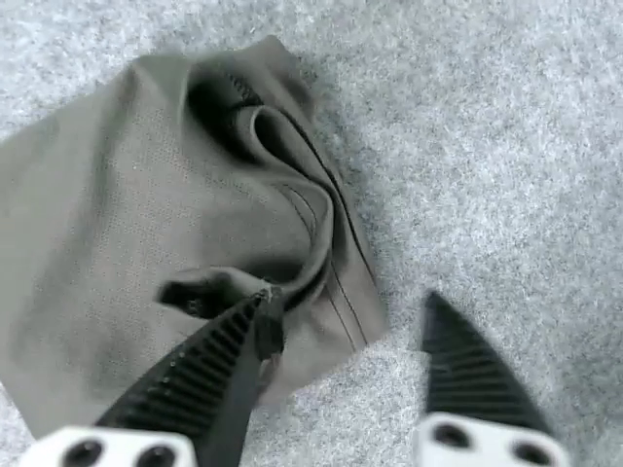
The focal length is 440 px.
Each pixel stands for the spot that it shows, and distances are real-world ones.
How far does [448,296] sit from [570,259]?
61 mm

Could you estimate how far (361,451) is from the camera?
0.223m

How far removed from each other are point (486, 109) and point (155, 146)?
0.478 feet

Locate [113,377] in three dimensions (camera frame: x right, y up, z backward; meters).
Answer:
(-0.081, -0.066, -0.194)

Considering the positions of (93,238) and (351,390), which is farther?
(351,390)

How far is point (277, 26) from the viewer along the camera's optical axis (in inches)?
7.73

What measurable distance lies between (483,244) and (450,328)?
4.50 inches

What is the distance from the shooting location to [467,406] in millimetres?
84

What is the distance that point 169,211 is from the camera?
18.3 cm

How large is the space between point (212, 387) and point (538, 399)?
0.646 feet

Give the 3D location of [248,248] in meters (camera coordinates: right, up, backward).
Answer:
(-0.021, -0.009, -0.186)

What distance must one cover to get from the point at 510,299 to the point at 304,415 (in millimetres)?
115

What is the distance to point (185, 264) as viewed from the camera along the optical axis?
185mm

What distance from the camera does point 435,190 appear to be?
20.6cm

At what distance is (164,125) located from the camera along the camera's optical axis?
176mm

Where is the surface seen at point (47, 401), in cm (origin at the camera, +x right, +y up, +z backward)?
(-11.0, -7.6, -19.4)

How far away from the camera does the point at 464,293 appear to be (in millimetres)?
213

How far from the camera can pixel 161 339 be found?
191 mm

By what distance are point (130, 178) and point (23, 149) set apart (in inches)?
2.08
